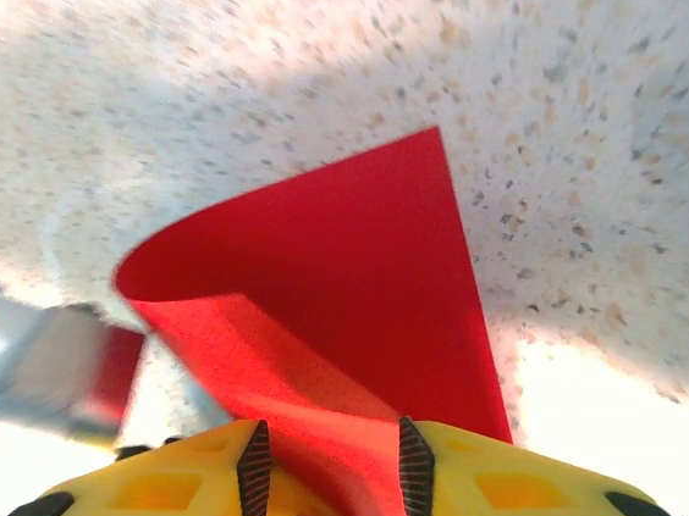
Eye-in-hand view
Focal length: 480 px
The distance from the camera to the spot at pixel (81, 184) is 21 centimetres.
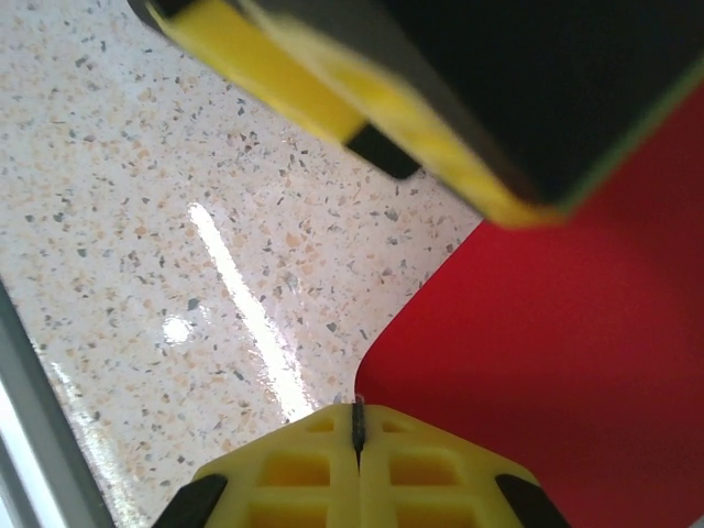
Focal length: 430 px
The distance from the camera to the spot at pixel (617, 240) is 11 centimetres.
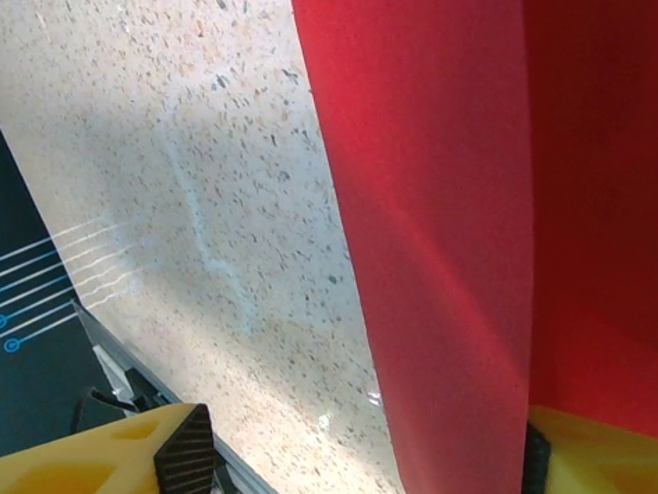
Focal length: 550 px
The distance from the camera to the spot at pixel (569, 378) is 10 centimetres.
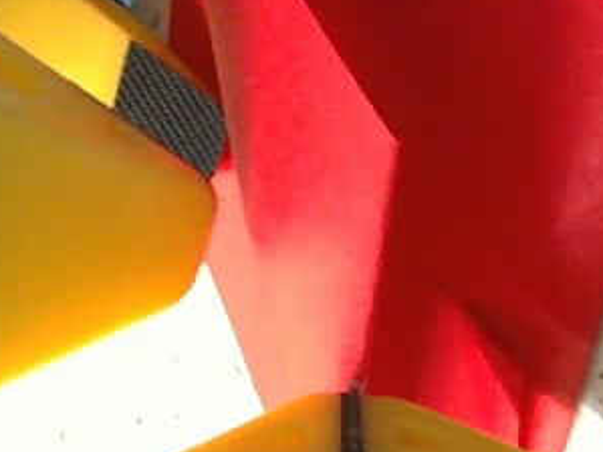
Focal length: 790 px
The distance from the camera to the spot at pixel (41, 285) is 8 centimetres.
